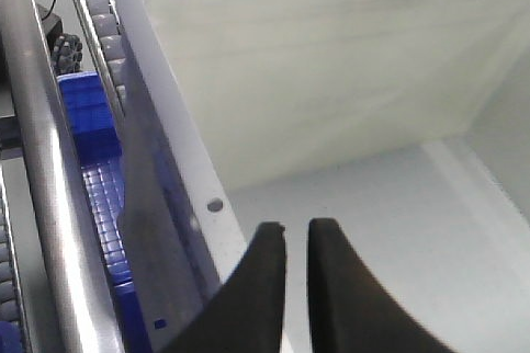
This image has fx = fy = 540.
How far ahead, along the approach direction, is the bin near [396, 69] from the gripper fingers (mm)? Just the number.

313

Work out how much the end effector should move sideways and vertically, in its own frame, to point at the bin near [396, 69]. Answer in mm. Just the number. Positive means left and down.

-85, 47

